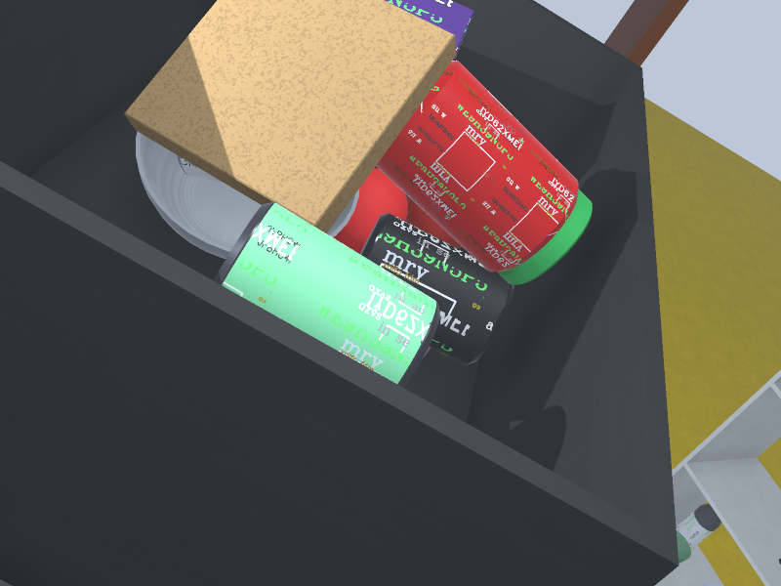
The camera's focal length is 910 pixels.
Judging by eye, the can at (331, 293) is 0.451 metres from the camera.
The estimated depth of the jar at (487, 180) from the camera is 0.582 metres.
The range from the camera to the spot at (504, 71) is 0.862 metres.
Weighing the spot at (147, 198) against the spot at (372, 152) for camera distance, the nearer is the spot at (372, 152).
In this photo, of the box at (294, 96) and the spot at (700, 406), the more distant one is the spot at (700, 406).
In camera coordinates, the spot at (183, 206) has a depth of 0.717 metres.
